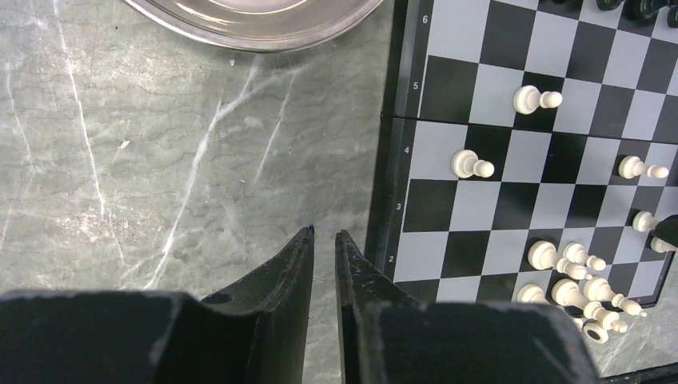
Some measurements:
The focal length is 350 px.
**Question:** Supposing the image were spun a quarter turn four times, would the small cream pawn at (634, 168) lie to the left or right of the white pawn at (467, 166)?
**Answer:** Right.

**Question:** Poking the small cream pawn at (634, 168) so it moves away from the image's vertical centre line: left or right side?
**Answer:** Left.

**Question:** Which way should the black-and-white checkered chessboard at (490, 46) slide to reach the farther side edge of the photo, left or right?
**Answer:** Left.

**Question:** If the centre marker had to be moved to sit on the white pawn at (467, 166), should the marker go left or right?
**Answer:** Right.

